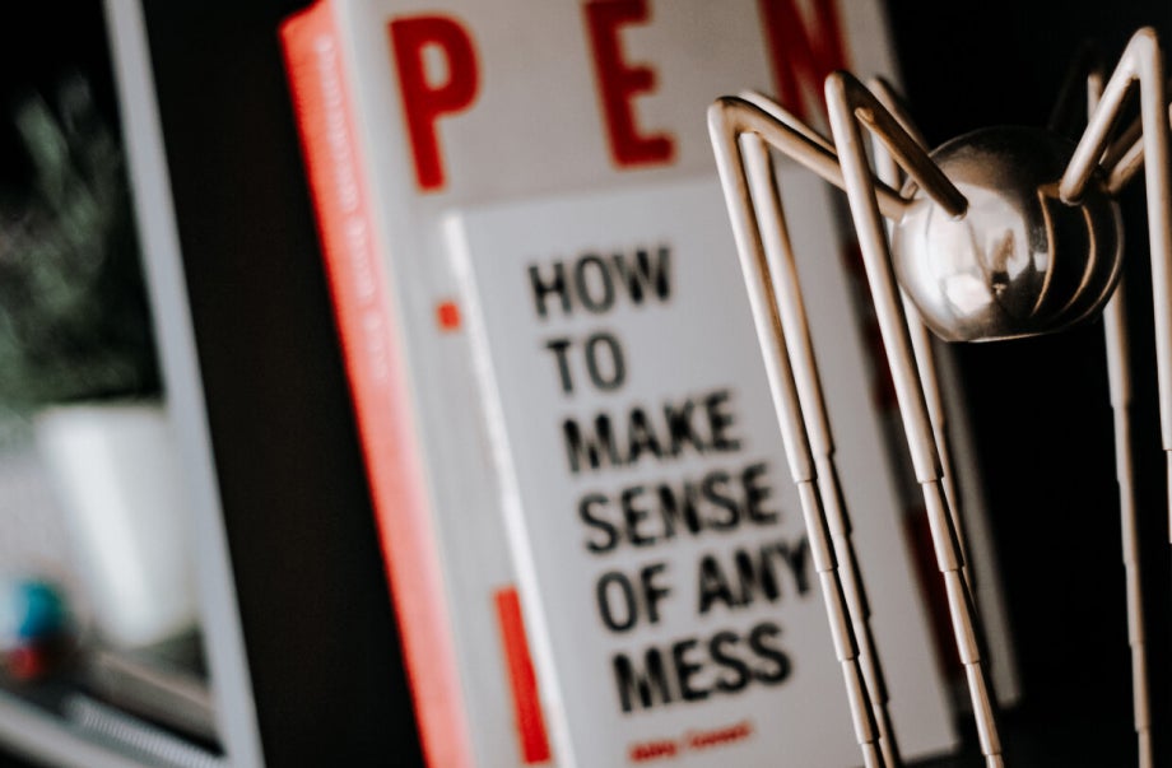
Input: How big is the red letter at pixel 431,93 along its longest side? Answer in centimetres. Round it.
Output: 6
Input: Along its longest axis, how long is the white plant pot at pixel 124,515? Answer in centimetres. Round it.
Output: 12
Input: gripper aperture needed for the red letter at pixel 431,93? Answer in centimetres. Round it.
Output: 3
